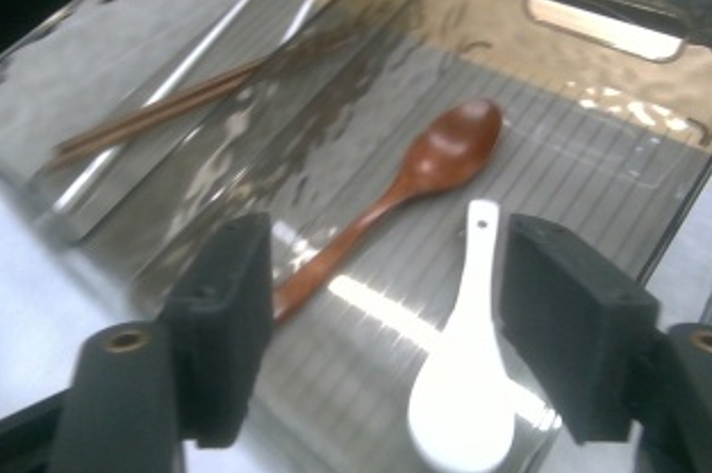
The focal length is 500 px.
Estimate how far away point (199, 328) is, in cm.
6.9
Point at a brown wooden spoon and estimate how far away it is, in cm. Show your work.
Position in the image: (396, 187)
Endpoints: (279, 322), (495, 107)
Size in pixels = √((495 − 279)² + (322 − 107)²) = 305 px
Real size ≈ 16.3 cm
Depth = focal length × real size ÷ size in pixels = 500 × 16.3 ÷ 305 = 26.7 cm
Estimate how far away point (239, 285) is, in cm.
7.7
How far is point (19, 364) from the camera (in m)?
0.273
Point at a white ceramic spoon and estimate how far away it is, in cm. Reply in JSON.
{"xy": [465, 387], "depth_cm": 21.0}
